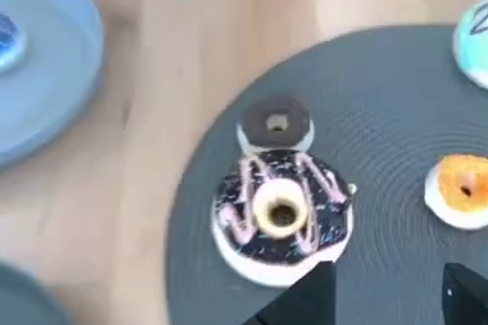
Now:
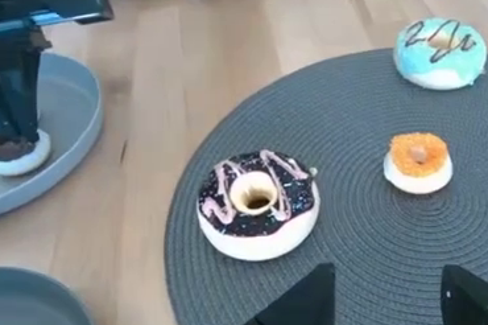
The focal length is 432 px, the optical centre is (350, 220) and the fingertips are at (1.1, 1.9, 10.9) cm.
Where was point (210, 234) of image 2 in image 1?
[222, 247]
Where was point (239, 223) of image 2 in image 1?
[257, 246]
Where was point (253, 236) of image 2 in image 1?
[271, 262]
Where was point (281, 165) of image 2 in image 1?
[317, 179]
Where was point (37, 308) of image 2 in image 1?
[17, 303]
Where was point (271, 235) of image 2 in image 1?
[291, 267]
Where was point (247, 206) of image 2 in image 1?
[269, 222]
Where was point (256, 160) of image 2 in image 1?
[289, 165]
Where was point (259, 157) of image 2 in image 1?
[293, 162]
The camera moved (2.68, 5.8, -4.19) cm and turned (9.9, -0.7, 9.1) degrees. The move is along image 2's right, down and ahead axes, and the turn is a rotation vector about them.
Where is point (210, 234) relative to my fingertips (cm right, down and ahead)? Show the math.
In image 1: (222, 247)
Lens distortion: small
Corrected for the turn = (222, 247) rotated by (-9.9, 0.7, -9.1) degrees = (236, 343)
Parallax in y = 343 - 234 = 109 px
Pixels from centre = 343 - 220 = 123 px
Depth = (focal length * move down - pixels from centre * move ahead) / parallax = (432 * 5.8 - 123 * (-4.19)) / 109 = (2505.6 - (-515.37)) / 109 = 3020.97 / 109 = 27.7 cm
Right of the camera = (x - centre x) * depth / focal length = (210 - 350) * 27.7 / 432 = -9.0 cm
Down from the camera = (y - centre y) * depth / focal length = (234 - 220) * 27.7 / 432 = 0.9 cm
From the fingertips = (right, down, depth) - fingertips = (-9.0, 0.9, 27.7) - (1.1, 1.9, 10.9) = (-10.1, -1.0, 16.8) cm
Is that point where the fingertips would close? no
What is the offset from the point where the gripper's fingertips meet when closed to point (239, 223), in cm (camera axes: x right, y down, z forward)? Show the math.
In image 1: (257, 246)
Lens distortion: small
Corrected for the turn = (257, 246) rotated by (-9.9, 0.7, -9.1) degrees = (271, 337)
Parallax in y = 337 - 223 = 114 px
Pixels from centre = 337 - 220 = 117 px
Depth = (focal length * move down - pixels from centre * move ahead) / parallax = (432 * 5.8 - 117 * (-4.19)) / 114 = (2505.6 - (-490.23)) / 114 = 2995.83 / 114 = 26.3 cm
Right of the camera = (x - centre x) * depth / focal length = (239 - 350) * 26.3 / 432 = -6.8 cm
Down from the camera = (y - centre y) * depth / focal length = (223 - 220) * 26.3 / 432 = 0.2 cm
From the fingertips = (right, down, depth) - fingertips = (-6.8, 0.2, 26.3) - (1.1, 1.9, 10.9) = (-7.9, -1.7, 15.4) cm
Is that point where the fingertips would close? no
